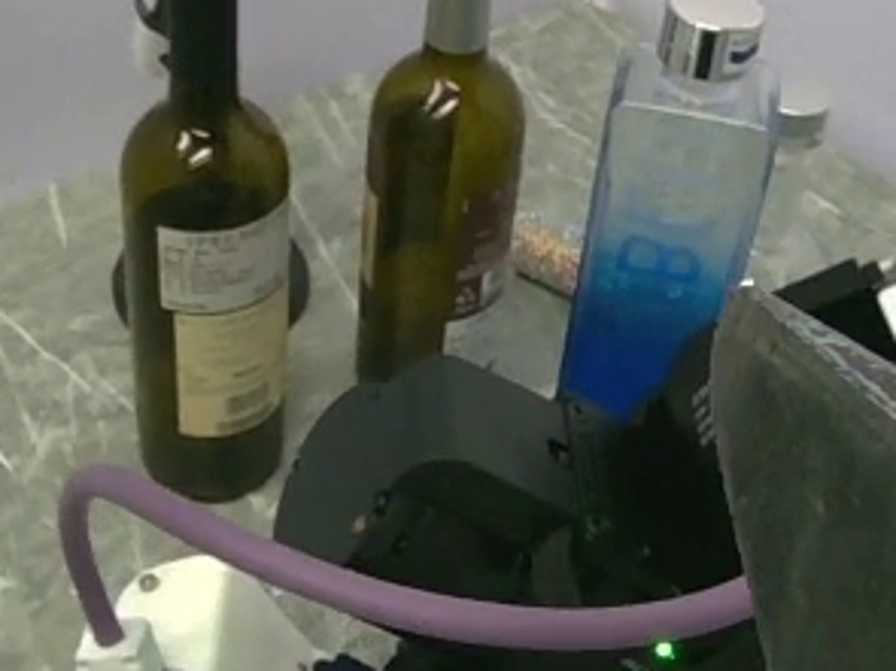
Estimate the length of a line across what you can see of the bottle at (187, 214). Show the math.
Real size ≈ 7.0 cm
Edge pixels: (123, 214), (287, 214)
Size in pixels = 287 − 123 = 164 px
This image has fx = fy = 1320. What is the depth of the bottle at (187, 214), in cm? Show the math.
Distance = focal length × real size ÷ size in pixels = 1320 × 7.0 ÷ 164 = 56.3 cm
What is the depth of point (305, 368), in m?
0.736
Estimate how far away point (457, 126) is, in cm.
59.9
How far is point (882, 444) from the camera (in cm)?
10.6
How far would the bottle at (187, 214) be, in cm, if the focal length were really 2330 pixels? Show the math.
Distance = focal length × real size ÷ size in pixels = 2330 × 7.0 ÷ 164 = 99.5 cm
